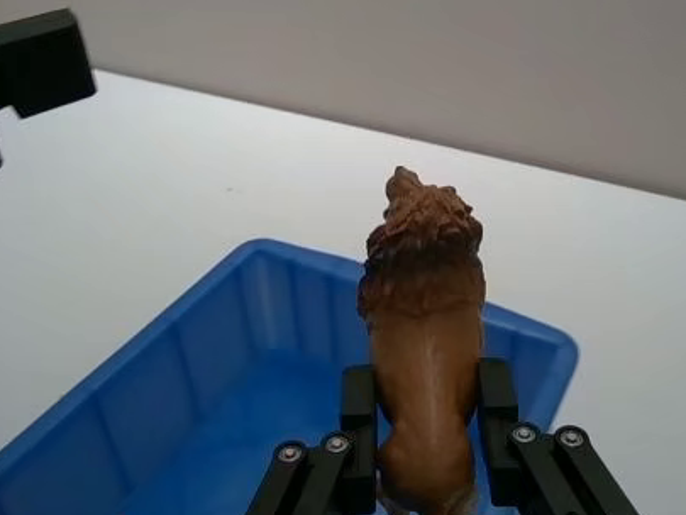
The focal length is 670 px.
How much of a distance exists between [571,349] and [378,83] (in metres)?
0.36

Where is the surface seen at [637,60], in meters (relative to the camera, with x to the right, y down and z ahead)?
(0.211, -0.141, 0.452)

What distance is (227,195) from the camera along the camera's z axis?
20.77 inches

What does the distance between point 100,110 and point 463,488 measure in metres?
0.59

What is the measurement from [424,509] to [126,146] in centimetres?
51.3

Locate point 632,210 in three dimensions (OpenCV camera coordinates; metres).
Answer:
(0.215, -0.034, 0.475)

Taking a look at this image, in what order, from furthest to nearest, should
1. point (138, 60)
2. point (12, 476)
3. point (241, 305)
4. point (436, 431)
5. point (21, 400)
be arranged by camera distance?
point (138, 60) → point (21, 400) → point (241, 305) → point (12, 476) → point (436, 431)

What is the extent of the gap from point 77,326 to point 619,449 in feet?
1.05

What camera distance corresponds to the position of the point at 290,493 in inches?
5.60

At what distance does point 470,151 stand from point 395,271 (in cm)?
42.1

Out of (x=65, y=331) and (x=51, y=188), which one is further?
(x=51, y=188)

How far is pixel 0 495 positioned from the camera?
25.9 cm

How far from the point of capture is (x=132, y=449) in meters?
0.31

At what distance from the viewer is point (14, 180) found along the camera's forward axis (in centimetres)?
56.3

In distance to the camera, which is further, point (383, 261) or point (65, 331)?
point (65, 331)

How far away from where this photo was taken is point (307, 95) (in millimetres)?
621

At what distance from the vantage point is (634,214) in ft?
1.55

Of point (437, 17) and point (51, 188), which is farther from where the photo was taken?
point (51, 188)

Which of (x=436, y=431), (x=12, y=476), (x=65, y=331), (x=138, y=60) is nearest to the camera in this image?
(x=436, y=431)

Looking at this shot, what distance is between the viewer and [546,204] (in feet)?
1.61

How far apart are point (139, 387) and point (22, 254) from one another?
23.6cm

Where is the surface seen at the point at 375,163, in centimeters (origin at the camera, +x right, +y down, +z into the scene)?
(2.7, -7.8, 54.9)

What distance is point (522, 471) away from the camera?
0.14 m
